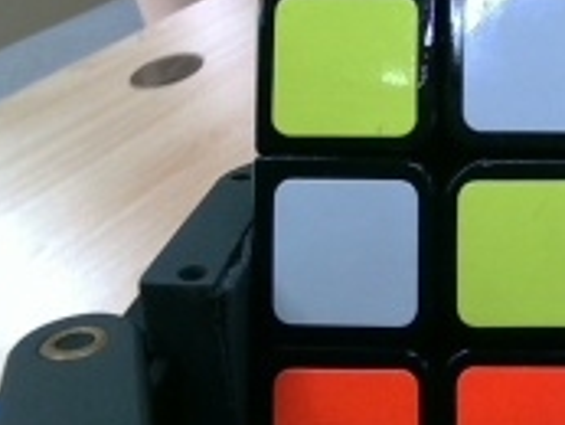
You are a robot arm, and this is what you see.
<question>The point at <135, 207> vs the point at <553, 308>, which is nearer the lens? Answer in JSON.</question>
<answer>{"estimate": "point at <553, 308>"}</answer>
<question>In this image, which is closer: the point at <138, 344> or the point at <99, 17>? Answer in JSON.</question>
<answer>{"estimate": "point at <138, 344>"}</answer>
<question>Give the depth of the point at <390, 253> relative to the camera. Measure in mm. Answer in JSON.</question>
<answer>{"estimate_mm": 79}</answer>
